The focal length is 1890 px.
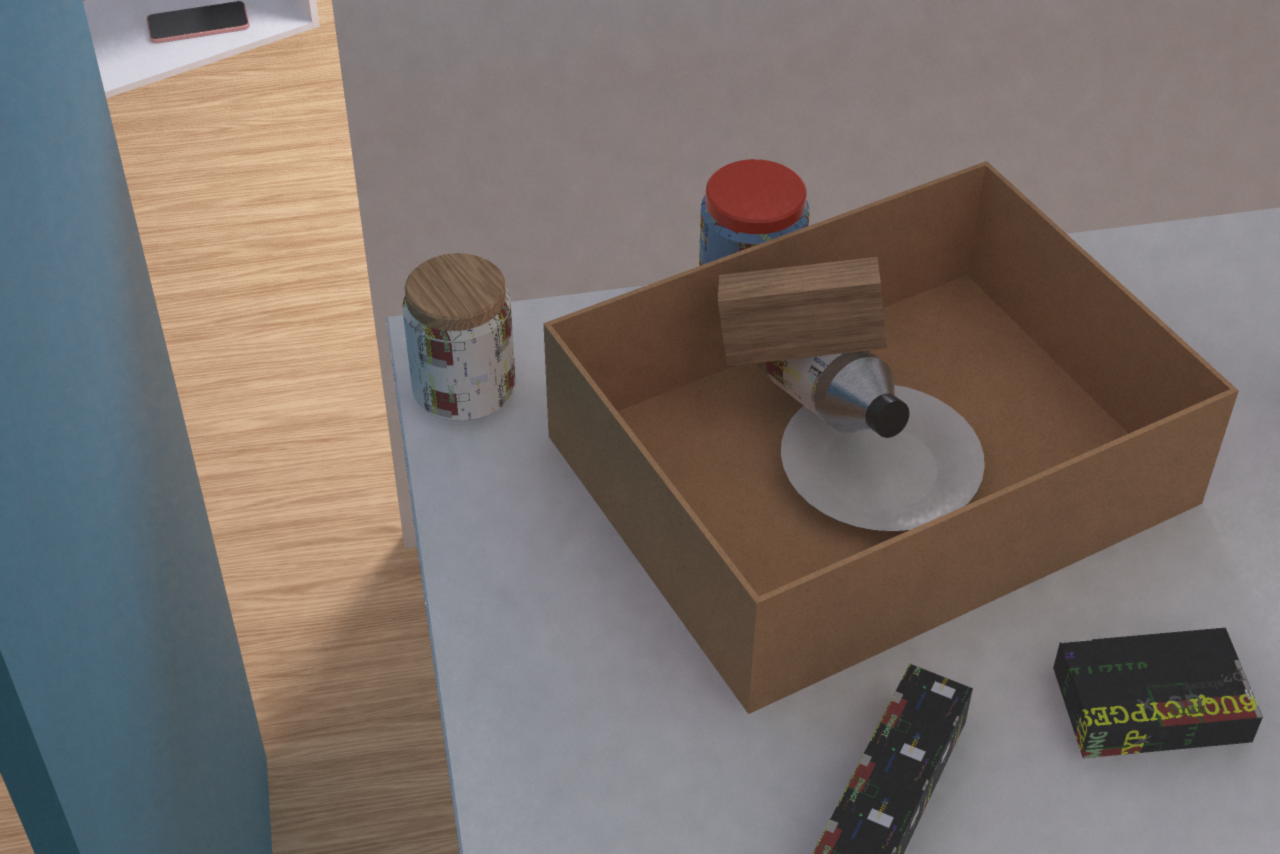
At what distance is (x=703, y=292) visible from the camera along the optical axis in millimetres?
1447

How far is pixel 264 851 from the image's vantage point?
1.830 metres

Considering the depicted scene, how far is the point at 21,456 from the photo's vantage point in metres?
0.891

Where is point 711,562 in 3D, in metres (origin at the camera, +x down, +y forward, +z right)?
(0.090, 1.251, 0.047)

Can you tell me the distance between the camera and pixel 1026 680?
1311 millimetres

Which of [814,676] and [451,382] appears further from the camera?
[451,382]

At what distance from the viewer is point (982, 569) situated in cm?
132.2

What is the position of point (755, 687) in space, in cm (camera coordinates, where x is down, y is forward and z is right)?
(17.5, 127.1, 7.8)

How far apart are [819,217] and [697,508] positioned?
24.27 inches

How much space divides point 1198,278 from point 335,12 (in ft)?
2.572

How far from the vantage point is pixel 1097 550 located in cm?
139.0

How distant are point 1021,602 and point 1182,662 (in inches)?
4.93

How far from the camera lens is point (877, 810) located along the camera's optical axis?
3.902 ft

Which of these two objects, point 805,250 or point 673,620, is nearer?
point 673,620

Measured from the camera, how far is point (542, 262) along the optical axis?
75.70 inches

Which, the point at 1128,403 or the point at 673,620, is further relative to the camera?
the point at 1128,403

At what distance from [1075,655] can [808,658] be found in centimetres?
18.2
